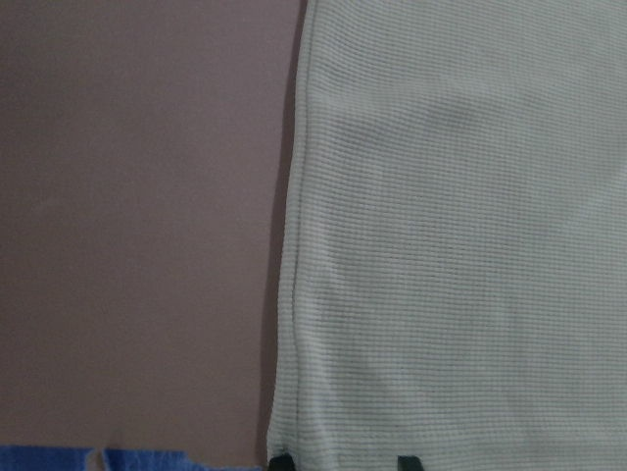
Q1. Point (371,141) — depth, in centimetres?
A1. 17.5 centimetres

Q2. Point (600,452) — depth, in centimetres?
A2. 18.4 centimetres

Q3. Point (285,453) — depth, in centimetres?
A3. 15.3 centimetres

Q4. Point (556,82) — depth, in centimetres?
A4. 20.3 centimetres

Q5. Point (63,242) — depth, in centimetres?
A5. 14.3 centimetres

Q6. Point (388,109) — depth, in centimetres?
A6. 17.9 centimetres

